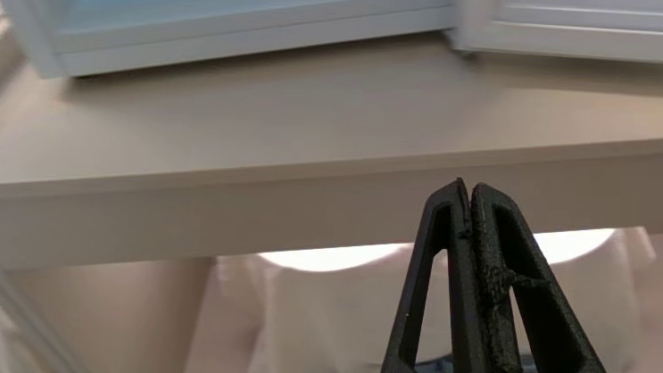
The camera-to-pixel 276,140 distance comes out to 45.1 cm.
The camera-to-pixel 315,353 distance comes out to 74.3 cm.
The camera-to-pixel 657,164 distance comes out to 41.0 cm.
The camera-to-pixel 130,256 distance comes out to 50.5 cm.
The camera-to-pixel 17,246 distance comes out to 50.8 cm.
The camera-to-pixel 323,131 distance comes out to 45.1 cm.
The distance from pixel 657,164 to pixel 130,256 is 42.4 cm.
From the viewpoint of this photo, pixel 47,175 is 45.7 cm away.
